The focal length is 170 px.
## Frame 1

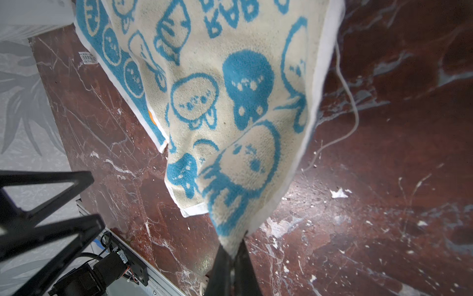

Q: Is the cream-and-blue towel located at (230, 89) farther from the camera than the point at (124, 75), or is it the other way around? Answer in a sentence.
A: The point at (124, 75), it's more distant.
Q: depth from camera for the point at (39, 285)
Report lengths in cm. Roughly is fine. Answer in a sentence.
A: Its depth is about 11 cm.
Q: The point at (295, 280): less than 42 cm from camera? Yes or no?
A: yes
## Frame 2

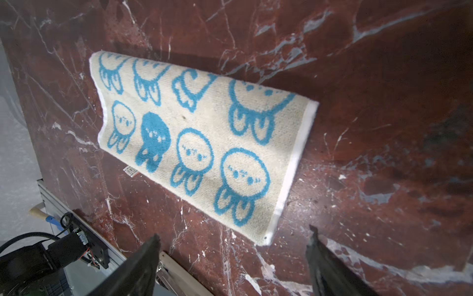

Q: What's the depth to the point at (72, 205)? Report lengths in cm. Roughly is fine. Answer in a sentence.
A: I'd say 46 cm.
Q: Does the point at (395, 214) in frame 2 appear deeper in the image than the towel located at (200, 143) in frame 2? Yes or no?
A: no
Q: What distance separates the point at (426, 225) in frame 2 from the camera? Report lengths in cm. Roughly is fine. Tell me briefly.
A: Estimated at 11 cm.
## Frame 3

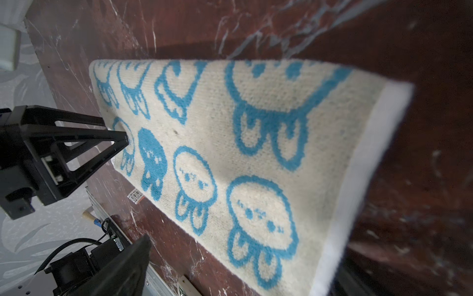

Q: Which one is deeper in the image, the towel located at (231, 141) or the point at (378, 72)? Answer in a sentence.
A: The towel located at (231, 141), it's more distant.
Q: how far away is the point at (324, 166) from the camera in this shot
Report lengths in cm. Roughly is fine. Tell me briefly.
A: Roughly 7 cm.
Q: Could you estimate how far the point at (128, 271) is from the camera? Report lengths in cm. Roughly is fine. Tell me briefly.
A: Roughly 7 cm from the viewpoint.
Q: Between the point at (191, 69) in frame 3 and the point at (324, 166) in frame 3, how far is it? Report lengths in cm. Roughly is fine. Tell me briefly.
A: Best guess: 8 cm.
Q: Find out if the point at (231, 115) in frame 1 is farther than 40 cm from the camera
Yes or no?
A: no
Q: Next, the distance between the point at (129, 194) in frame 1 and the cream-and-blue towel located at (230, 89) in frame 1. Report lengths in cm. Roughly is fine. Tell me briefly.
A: Looks like 33 cm.
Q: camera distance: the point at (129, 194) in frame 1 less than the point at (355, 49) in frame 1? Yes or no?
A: no
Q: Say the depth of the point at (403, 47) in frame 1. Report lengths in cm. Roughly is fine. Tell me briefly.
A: 10 cm.
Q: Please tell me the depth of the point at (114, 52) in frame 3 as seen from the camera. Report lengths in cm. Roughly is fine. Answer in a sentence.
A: The point at (114, 52) in frame 3 sits about 18 cm away.
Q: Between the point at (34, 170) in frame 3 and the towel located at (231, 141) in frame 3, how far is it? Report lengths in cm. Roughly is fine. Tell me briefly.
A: About 17 cm.
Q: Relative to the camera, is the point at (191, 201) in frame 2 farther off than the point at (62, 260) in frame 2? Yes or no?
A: no
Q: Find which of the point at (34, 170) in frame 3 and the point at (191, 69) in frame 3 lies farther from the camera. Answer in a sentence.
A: The point at (34, 170) in frame 3 is the farther one.
